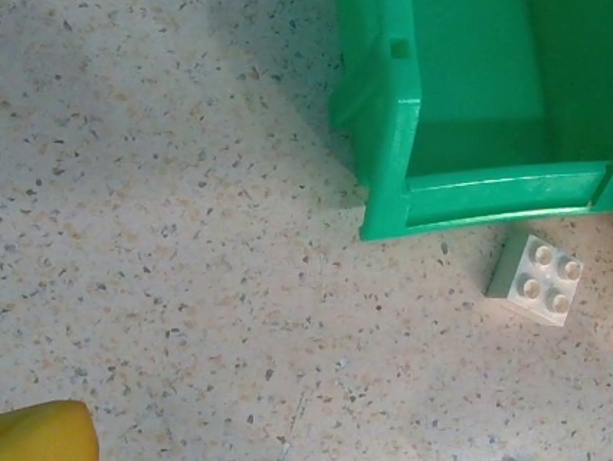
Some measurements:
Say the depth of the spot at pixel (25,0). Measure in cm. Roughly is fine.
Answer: 23 cm
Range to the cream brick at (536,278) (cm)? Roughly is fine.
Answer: 24 cm
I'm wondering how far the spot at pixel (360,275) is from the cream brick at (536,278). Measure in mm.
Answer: 78 mm
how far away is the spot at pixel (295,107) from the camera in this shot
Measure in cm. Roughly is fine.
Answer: 24 cm
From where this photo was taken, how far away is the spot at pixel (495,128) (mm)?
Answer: 260 mm
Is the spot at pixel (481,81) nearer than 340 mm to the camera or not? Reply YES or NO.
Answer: YES
